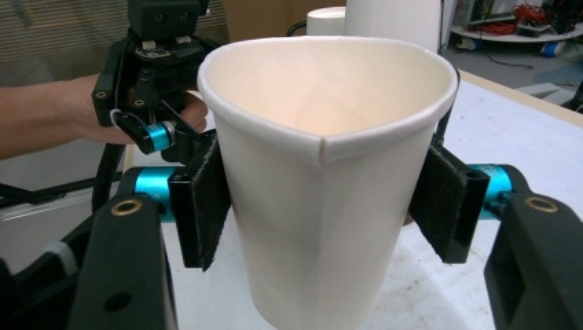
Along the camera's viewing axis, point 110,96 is 17.6 cm out.
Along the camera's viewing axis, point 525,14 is 233.0 cm out.
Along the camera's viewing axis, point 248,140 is 6.1 cm out.
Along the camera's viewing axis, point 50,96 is 25.2 cm out.
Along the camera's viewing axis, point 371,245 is 7.9 cm out.
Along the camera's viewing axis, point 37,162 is 143.5 cm out.
